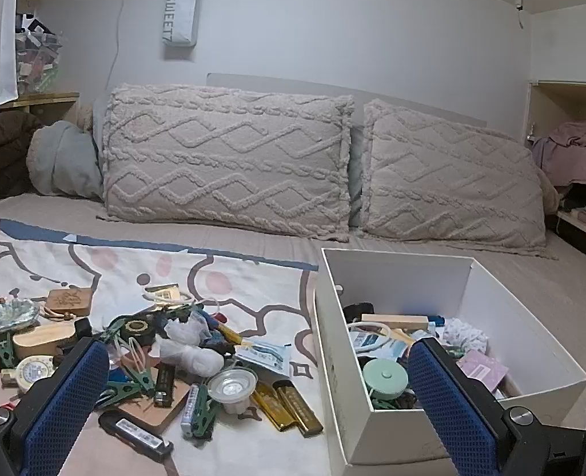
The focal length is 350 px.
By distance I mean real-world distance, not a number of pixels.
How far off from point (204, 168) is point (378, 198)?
0.45 meters

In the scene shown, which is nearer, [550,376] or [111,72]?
[550,376]

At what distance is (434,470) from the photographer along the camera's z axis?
0.26 m

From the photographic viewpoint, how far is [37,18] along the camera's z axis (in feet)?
3.38

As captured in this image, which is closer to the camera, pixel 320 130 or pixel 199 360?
pixel 199 360

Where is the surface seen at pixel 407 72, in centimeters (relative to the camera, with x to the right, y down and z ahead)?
(46.1, -64.6, 123.1)

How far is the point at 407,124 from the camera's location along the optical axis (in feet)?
3.03

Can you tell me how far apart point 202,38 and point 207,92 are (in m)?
0.46

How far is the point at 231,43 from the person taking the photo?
3.833ft

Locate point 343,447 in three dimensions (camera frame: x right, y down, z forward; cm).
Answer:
(4.8, 18.2, 26.8)

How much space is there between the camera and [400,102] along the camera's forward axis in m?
1.27

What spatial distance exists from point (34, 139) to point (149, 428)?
0.93 m

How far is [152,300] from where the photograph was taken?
1.526 ft

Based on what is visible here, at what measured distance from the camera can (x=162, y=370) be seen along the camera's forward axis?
0.35 m

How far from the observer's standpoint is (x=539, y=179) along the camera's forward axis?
1.05m

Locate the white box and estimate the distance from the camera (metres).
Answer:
(537, 349), 0.343 metres

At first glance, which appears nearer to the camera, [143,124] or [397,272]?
[397,272]

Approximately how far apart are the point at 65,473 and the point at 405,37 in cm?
153.1
